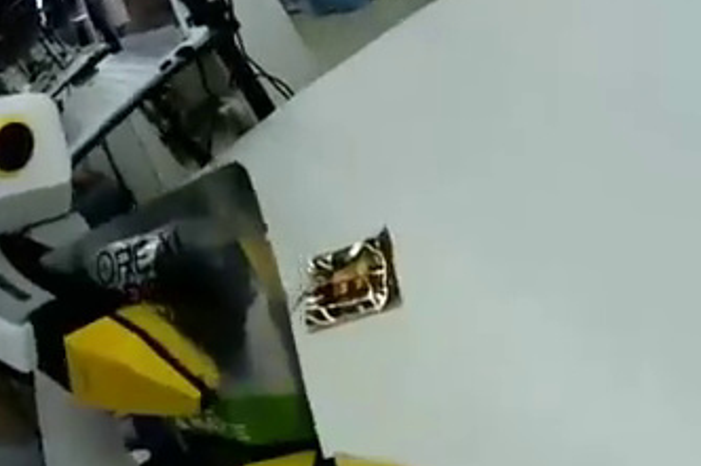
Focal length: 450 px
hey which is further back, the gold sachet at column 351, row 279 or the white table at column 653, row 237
the gold sachet
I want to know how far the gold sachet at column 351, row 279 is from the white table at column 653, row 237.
0.192 metres
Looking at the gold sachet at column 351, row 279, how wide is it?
0.064 metres
